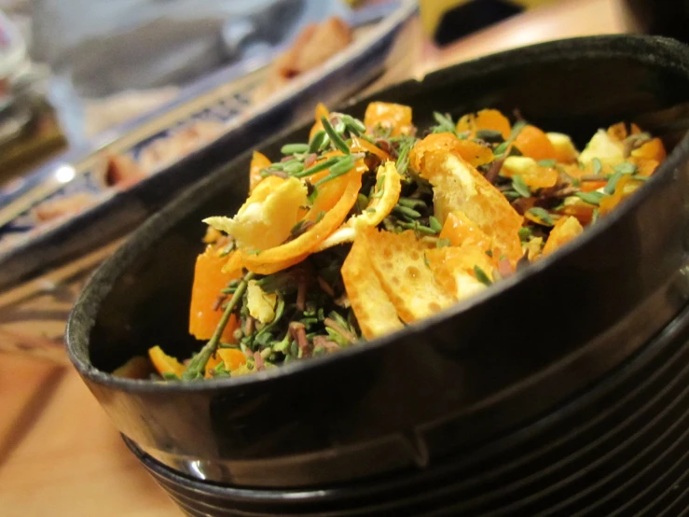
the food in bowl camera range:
0.13 m.
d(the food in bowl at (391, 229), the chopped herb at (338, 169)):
0.01 m.
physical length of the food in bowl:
0.08 m.
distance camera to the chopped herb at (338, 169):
0.13 m.
